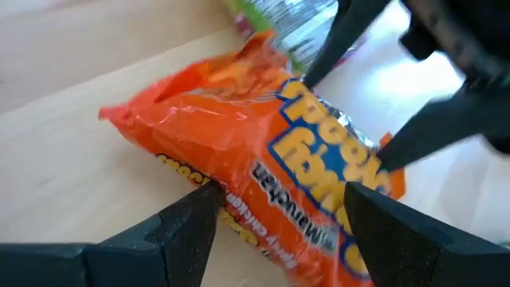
Input: Is the gripper to the left of the orange packet in the image?
a. No b. Yes
Output: a
Input: Find the gripper-frame vertical offset from the pointing axis to the orange packet. Roughly is fine.
Output: Up: 16 millimeters
Input: Estimate how far from the lens the orange packet is.
a. 34 millimeters b. 108 millimeters c. 194 millimeters d. 61 millimeters
Output: b
